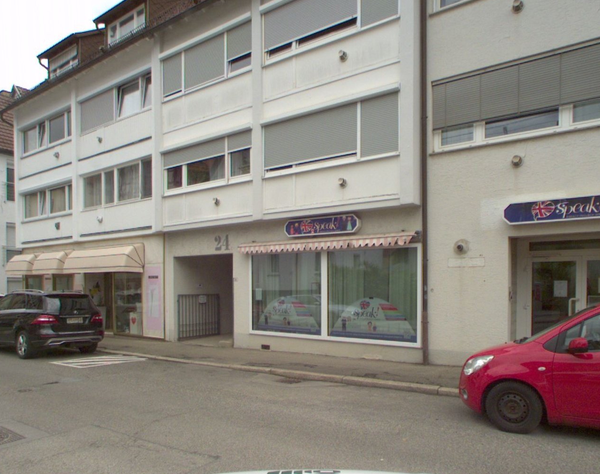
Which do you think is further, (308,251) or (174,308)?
(174,308)

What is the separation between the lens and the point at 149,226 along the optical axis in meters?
14.6

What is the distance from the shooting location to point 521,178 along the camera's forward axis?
340 inches

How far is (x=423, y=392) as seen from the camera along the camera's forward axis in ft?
24.1

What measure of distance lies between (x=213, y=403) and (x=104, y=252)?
10.4m

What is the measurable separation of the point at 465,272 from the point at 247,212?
5.69 m

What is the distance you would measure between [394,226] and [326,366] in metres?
3.32

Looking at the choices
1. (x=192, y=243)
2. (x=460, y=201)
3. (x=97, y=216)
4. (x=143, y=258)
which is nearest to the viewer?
(x=460, y=201)

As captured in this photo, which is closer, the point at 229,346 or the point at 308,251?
the point at 308,251

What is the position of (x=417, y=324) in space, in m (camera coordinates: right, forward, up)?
(2.46, 9.46, -1.83)

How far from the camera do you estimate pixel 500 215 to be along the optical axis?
28.4 feet

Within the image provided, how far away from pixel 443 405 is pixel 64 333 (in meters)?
9.58

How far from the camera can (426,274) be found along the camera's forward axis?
9489mm

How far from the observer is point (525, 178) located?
8.60m

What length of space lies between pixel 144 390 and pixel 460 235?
21.6 ft

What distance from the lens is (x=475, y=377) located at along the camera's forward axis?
5.31 m

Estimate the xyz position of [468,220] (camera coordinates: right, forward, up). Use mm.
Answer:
(3281, 9091, 289)

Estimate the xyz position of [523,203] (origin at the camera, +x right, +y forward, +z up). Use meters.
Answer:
(4.01, 8.41, 0.57)

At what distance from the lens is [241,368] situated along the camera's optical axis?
384 inches

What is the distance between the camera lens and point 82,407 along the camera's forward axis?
6.26 meters

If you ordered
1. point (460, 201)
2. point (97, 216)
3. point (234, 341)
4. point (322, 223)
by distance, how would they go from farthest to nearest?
point (97, 216) > point (234, 341) > point (322, 223) > point (460, 201)

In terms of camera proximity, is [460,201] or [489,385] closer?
[489,385]

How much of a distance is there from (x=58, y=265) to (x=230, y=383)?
11883 mm
